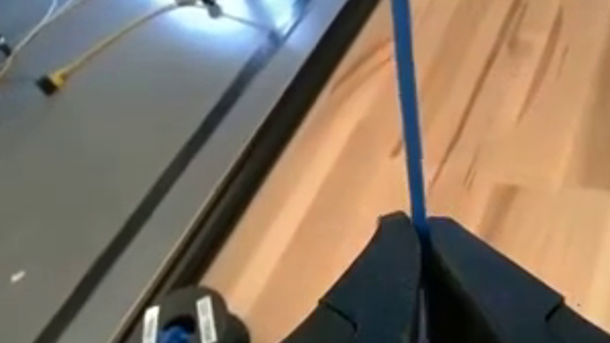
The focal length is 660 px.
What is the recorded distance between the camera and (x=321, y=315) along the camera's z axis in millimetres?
72

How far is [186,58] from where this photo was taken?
252.6 cm

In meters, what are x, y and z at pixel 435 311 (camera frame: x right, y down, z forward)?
(0.018, 0.019, 0.091)

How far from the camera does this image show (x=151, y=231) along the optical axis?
190.2cm

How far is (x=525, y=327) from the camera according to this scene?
66 millimetres

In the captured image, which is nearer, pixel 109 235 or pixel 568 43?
pixel 568 43

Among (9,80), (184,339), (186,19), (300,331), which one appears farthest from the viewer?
(9,80)

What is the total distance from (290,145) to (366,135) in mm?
67

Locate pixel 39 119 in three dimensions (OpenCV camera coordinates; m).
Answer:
(-1.028, -0.206, 2.643)

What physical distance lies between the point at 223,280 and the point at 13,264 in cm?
176.7

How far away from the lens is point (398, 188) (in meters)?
0.47

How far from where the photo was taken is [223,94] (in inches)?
89.10

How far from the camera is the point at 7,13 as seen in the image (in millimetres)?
3574

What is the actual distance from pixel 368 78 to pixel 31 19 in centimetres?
321.5

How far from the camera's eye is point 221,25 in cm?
261.4

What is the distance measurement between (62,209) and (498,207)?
194.1 cm

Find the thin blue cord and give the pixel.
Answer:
(400,74)

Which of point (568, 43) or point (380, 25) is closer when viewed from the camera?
point (568, 43)
